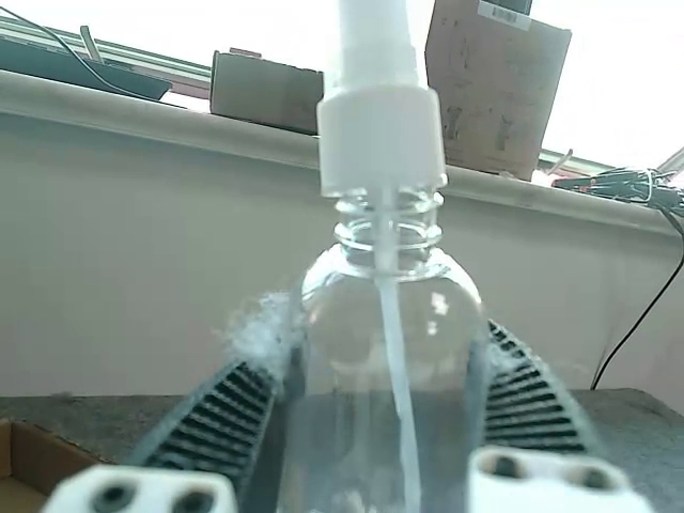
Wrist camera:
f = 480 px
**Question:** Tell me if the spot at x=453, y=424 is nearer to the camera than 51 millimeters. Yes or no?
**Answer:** no

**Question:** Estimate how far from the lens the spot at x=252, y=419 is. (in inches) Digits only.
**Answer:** 3.9

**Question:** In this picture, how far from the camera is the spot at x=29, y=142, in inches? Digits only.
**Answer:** 15.1

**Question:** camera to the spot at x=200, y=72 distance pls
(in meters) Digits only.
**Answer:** 0.808

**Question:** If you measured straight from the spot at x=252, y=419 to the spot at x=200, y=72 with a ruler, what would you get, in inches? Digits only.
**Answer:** 32.1

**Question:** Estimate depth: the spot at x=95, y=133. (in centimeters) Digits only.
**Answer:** 39.8

